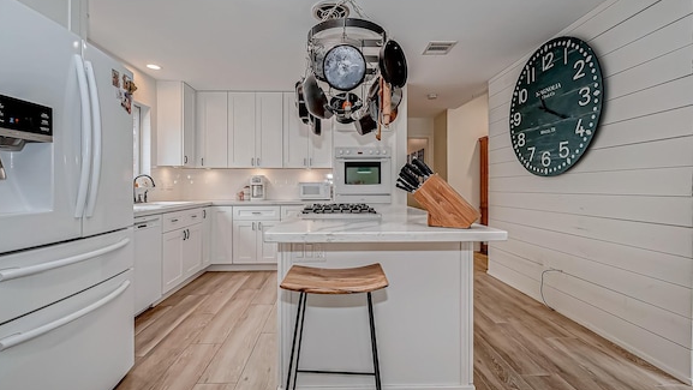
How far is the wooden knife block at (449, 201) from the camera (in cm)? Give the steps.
Edge pixels: (421, 184), (469, 228)
Actual span ≈ 29.3 cm
Span in the image = √((469 − 421)² + (228 − 184)²) = 65 px
Focal length ≈ 370 px
Depth = focal length × actual span / span in the image = 370 × 29.3 / 65 = 166.8 cm
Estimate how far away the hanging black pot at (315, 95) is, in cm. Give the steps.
Edge pixels: (310, 70), (326, 119)
Actual span ≈ 31.3 cm
Span in the image = √((326 − 310)² + (119 − 70)²) = 52 px
Depth = focal length × actual span / span in the image = 370 × 31.3 / 52 = 222.7 cm
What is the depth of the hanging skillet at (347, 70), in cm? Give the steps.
Edge pixels: (344, 43), (344, 91)
Actual span ≈ 21.8 cm
Span in the image = 91 − 43 = 48 px
Depth = focal length × actual span / span in the image = 370 × 21.8 / 48 = 168.0 cm
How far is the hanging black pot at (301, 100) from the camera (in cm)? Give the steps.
Edge pixels: (297, 81), (306, 124)
Actual span ≈ 32.0 cm
Span in the image = √((306 − 297)² + (124 − 81)²) = 44 px
Depth = focal length × actual span / span in the image = 370 × 32.0 / 44 = 269.1 cm
